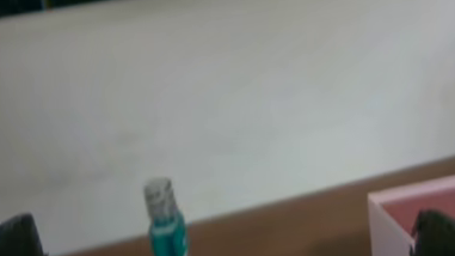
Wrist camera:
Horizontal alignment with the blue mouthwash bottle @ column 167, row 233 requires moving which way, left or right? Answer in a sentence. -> Aligning the TCP with the blue mouthwash bottle @ column 167, row 233 requires a shift to the left.
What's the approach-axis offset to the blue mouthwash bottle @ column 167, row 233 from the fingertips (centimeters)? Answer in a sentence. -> Counting only the direction the gripper points, the blue mouthwash bottle @ column 167, row 233 is ahead of the jaw tips by 21.5 centimeters.
